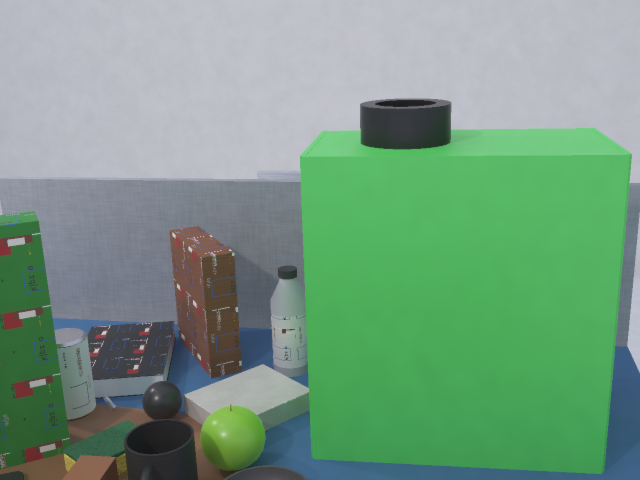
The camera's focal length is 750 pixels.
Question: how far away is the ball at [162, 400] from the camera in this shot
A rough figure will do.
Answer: Approx. 106 cm

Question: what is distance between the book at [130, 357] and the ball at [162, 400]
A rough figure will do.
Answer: Approx. 19 cm

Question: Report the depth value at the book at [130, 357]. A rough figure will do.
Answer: Approx. 122 cm

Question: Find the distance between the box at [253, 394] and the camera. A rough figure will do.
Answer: Approx. 109 cm

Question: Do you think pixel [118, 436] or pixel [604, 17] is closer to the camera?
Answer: Pixel [118, 436]

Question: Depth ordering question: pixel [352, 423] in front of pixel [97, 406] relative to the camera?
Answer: Yes

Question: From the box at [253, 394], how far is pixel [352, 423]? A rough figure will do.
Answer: Approx. 19 cm

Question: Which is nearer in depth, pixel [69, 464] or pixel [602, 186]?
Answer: Pixel [602, 186]

